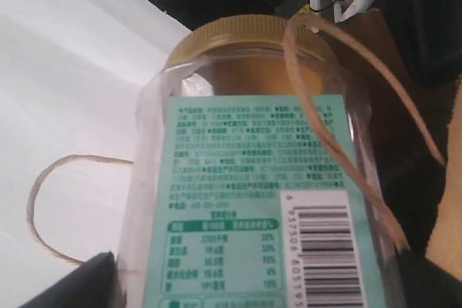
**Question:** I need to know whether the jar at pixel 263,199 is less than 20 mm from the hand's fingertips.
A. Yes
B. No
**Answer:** B.

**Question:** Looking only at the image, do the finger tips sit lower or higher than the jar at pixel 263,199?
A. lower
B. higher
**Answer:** A.

